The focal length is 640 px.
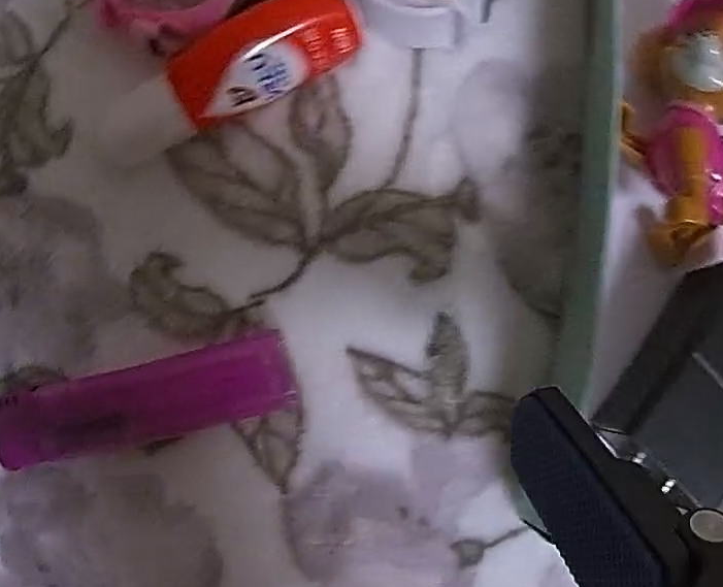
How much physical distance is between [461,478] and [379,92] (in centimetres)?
10.7

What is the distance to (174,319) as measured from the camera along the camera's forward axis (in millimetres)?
161

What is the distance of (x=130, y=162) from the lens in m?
0.159

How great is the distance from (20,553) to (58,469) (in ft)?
0.093

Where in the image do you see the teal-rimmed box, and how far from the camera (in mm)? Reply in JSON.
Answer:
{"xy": [592, 96], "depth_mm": 168}

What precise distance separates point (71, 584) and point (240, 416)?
0.224 ft

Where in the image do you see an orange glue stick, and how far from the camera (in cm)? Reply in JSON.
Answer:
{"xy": [267, 70], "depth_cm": 15.3}

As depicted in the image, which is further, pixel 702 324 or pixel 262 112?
pixel 262 112

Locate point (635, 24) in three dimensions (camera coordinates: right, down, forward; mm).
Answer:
(94, -83, 182)

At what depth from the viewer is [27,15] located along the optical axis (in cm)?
17.0

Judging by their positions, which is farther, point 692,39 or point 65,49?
point 65,49

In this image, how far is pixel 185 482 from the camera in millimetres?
154

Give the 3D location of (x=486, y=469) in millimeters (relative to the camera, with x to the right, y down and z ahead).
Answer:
(34, 46, 161)

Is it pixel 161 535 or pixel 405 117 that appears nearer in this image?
pixel 161 535

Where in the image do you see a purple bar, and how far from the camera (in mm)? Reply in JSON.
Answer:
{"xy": [143, 400], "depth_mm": 147}

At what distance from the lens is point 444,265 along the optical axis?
0.168 metres

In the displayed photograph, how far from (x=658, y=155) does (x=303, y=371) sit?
11.1 centimetres

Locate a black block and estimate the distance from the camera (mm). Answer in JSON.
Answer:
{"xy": [711, 380], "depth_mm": 137}

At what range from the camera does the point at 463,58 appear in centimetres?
17.8

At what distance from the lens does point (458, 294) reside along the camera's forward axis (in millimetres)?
167

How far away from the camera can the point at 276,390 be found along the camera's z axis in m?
0.153
